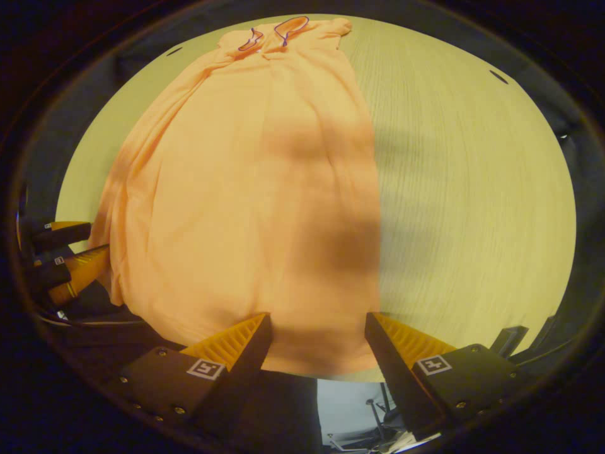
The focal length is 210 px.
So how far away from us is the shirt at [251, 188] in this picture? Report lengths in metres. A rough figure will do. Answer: 0.14 m
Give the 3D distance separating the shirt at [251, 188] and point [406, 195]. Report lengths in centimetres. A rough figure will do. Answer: 11 cm
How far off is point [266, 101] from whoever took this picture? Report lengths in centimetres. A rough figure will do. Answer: 14 cm
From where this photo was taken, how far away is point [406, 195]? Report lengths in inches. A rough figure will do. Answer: 5 in
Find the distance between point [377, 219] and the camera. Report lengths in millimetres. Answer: 130 mm
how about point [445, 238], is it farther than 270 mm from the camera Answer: no
